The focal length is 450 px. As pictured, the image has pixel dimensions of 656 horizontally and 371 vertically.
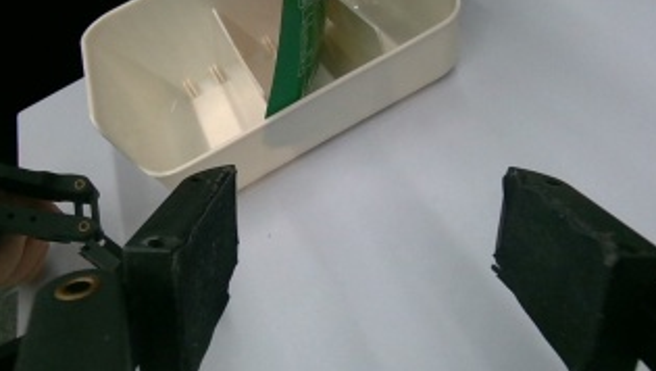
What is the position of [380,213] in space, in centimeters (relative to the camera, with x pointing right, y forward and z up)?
(3.0, 26.5, -1.6)

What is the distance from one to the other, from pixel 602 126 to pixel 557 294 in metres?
0.213

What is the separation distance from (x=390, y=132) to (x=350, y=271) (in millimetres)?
100

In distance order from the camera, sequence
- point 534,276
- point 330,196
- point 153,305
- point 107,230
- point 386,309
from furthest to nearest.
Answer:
point 107,230 > point 330,196 > point 386,309 > point 534,276 > point 153,305

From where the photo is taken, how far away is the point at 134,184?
343mm

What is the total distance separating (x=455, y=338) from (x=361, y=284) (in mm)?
54

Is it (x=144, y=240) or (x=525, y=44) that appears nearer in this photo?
(x=144, y=240)

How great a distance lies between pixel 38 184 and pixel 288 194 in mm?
138

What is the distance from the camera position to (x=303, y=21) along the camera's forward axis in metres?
0.242

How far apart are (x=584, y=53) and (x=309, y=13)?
0.182 metres

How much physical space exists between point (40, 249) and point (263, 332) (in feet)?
0.505

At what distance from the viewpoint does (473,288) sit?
0.224 meters

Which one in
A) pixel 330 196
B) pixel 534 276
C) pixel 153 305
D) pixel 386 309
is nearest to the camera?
pixel 153 305

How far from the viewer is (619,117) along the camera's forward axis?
0.255 m

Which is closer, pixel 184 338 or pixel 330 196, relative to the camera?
pixel 184 338

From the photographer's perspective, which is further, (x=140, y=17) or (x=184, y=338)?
(x=140, y=17)

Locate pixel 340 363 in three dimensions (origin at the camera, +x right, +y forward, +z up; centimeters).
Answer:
(0.6, 22.3, -8.6)

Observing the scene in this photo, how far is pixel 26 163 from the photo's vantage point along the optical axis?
0.400 meters

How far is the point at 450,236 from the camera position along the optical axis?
0.244 m

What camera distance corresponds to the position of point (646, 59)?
10.78 inches

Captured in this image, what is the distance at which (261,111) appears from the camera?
13.56 inches

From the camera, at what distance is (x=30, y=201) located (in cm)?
23.5

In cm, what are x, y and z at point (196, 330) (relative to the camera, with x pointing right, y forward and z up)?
(-2.2, 7.8, -2.5)
